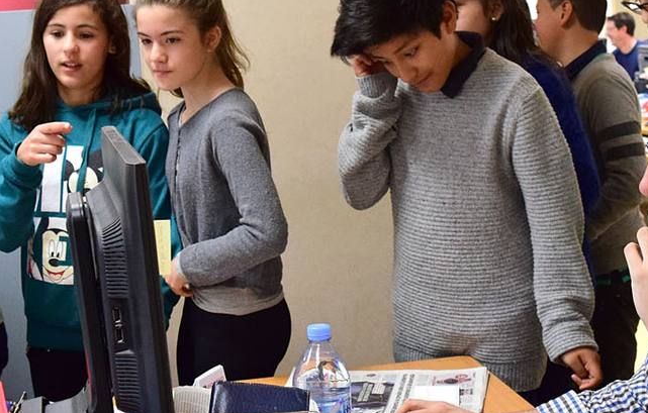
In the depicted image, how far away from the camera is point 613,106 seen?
300 centimetres

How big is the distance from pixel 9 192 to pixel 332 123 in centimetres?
136

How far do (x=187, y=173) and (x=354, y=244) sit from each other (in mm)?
1289

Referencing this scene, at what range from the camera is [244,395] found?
1.75 meters

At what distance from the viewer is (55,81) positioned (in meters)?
2.50

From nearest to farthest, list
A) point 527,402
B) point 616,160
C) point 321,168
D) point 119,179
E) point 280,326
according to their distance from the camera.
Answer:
point 119,179 → point 527,402 → point 280,326 → point 616,160 → point 321,168

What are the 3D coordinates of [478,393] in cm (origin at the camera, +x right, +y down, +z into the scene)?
(27, 33, 201)

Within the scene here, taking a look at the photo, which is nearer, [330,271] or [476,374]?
[476,374]

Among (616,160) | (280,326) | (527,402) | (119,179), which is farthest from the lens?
(616,160)

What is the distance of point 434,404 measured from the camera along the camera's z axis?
1.78m

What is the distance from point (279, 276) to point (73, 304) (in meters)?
0.43

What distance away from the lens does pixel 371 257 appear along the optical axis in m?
3.62

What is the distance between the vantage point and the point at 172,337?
3.49 metres

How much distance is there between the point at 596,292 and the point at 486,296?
0.71 m

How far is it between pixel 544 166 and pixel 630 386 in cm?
55

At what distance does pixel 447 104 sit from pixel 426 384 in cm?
58

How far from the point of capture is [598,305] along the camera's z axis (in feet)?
9.31

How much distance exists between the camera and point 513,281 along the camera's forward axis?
2.24m

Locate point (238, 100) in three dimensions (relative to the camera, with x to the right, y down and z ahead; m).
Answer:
(-0.18, -0.22, 2.38)

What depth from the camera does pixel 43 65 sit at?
8.15ft

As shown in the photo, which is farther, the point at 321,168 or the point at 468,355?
the point at 321,168

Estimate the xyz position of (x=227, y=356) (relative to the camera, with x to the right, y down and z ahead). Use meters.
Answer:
(-0.20, 0.32, 2.39)
